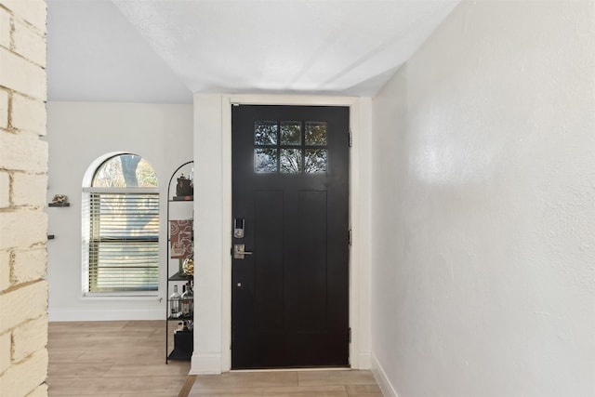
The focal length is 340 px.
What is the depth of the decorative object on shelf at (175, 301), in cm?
303.7
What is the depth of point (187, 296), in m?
2.988
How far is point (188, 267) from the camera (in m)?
2.994
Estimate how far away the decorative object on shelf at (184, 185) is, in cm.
307.8
